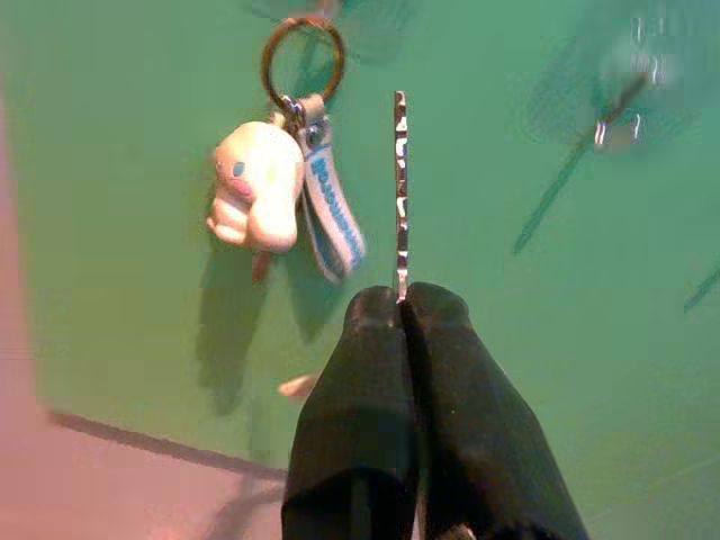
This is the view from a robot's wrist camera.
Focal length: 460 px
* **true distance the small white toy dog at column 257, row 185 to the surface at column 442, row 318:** 2.5 inches
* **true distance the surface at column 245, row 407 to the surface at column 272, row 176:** 7.5 inches
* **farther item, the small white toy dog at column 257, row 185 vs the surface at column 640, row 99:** the surface at column 640, row 99
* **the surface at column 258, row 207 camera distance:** 4.5 inches
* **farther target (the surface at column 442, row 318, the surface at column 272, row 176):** the surface at column 272, row 176
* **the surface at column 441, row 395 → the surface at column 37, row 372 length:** 11.1 inches
